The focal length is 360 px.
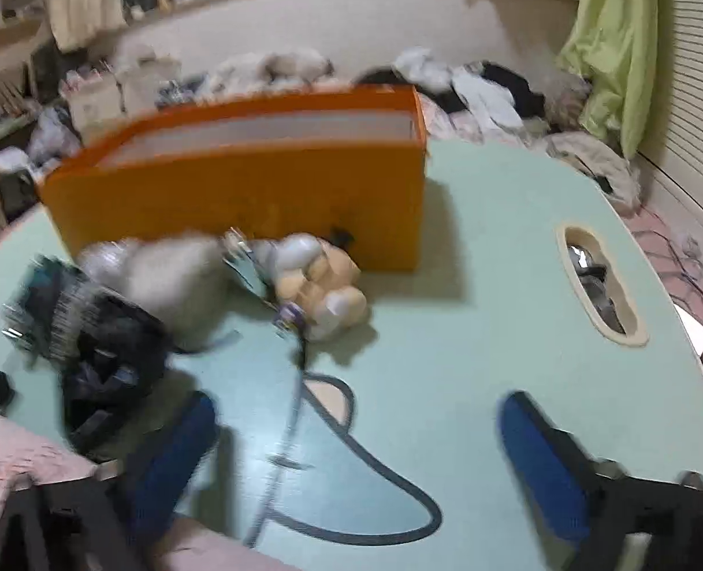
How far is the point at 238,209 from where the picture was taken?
145 millimetres

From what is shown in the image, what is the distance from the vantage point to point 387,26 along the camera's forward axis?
3.597ft

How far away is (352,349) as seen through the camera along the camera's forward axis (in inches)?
5.38

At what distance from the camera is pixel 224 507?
0.09 metres

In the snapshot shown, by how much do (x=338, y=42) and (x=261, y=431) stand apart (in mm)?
1466

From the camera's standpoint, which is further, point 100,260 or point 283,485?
point 100,260

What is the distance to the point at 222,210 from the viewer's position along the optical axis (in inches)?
5.72

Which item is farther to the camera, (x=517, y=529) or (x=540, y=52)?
(x=540, y=52)

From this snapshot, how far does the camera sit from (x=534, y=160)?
288mm

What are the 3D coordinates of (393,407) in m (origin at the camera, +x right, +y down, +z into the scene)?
(0.014, 0.042, 0.116)

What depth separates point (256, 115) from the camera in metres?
0.24

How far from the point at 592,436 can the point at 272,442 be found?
0.11m

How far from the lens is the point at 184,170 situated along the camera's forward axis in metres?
0.13

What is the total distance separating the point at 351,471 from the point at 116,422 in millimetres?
83

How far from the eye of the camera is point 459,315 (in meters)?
0.15

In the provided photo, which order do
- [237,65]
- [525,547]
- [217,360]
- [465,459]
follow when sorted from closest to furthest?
1. [525,547]
2. [465,459]
3. [217,360]
4. [237,65]

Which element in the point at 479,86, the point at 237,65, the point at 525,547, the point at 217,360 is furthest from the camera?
the point at 237,65

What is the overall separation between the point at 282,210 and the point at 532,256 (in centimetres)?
13.4

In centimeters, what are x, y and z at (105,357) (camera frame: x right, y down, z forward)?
(-8.6, 2.4, 10.2)

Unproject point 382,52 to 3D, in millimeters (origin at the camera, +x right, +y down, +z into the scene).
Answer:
(118, -903, 1163)

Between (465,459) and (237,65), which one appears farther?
(237,65)

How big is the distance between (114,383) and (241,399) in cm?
4.7

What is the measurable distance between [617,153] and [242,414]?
105.3cm
